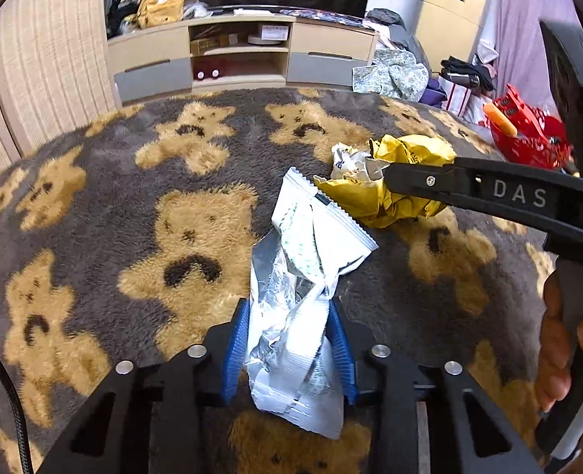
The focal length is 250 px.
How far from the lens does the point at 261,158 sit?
0.202 metres

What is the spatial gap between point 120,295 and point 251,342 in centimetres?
8.6

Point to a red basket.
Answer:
(527,132)

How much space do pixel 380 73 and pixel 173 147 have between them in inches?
56.02

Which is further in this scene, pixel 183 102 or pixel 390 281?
pixel 183 102

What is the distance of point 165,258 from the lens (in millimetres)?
137

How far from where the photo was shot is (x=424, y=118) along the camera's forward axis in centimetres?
32.1

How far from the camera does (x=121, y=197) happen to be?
0.162 meters

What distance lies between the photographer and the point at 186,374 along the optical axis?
0.204 feet

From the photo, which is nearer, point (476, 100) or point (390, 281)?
point (390, 281)

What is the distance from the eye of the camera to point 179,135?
0.215 meters

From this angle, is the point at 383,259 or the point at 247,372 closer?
the point at 247,372

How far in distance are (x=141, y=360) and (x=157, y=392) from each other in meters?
0.055

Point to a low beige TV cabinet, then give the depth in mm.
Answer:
[241, 60], 1099 mm

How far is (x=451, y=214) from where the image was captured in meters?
0.190

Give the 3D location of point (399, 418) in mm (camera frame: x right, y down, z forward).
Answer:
(28, 46, 46)

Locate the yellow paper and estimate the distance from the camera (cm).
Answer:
(406, 152), 13.3 cm

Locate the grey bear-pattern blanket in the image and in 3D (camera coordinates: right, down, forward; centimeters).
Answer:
(129, 209), at (-12.2, -2.2, 15.7)

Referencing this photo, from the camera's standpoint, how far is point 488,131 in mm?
385

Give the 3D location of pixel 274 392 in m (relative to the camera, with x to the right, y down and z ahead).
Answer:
(-0.007, 0.067, 0.091)

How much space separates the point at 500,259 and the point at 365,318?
0.158 meters
